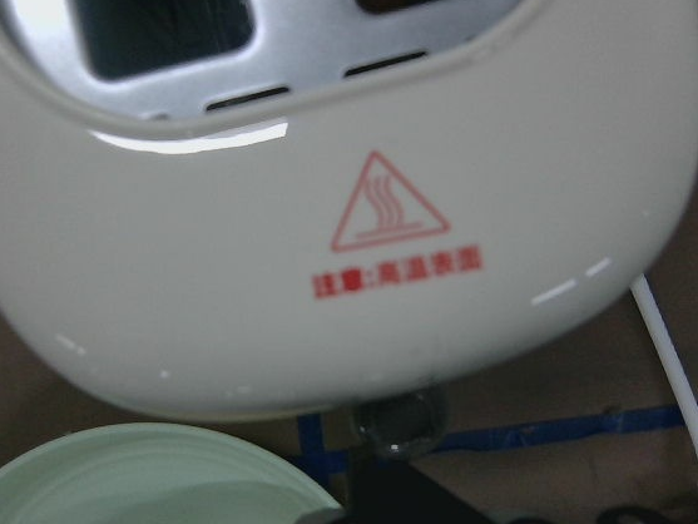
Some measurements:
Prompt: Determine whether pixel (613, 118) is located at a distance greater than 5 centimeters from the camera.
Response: Yes.

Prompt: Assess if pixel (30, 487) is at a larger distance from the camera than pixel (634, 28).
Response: Yes.

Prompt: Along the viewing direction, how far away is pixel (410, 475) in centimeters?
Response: 13.7 centimeters.

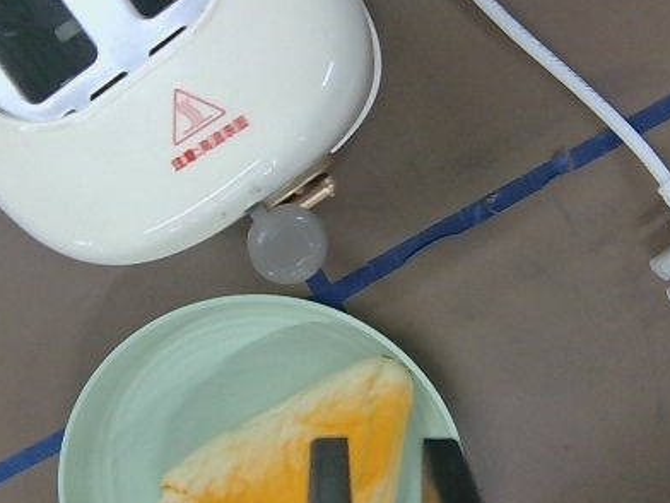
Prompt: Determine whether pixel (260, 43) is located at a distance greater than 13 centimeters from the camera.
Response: Yes.

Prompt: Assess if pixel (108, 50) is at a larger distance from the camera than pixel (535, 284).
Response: No.

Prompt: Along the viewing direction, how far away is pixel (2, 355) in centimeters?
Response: 40.7 centimeters.

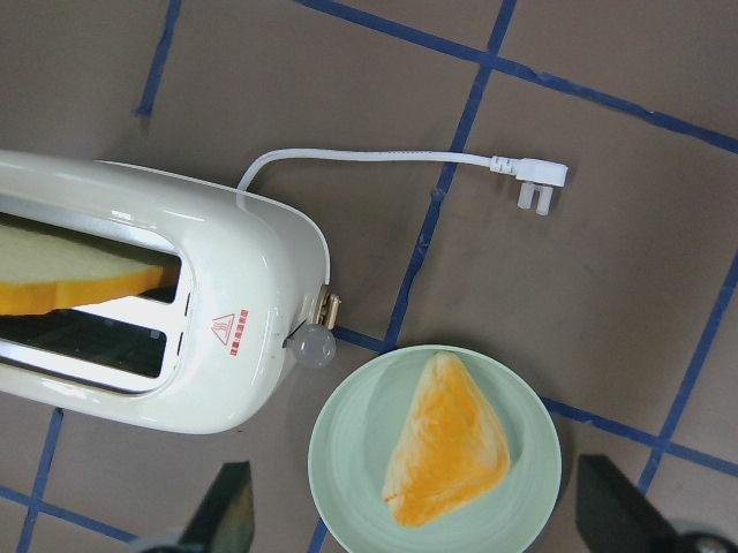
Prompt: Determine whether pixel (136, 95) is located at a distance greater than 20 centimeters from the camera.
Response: Yes.

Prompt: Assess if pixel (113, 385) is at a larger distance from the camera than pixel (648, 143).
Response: No.

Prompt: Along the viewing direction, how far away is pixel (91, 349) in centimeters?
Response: 30.2 centimeters.

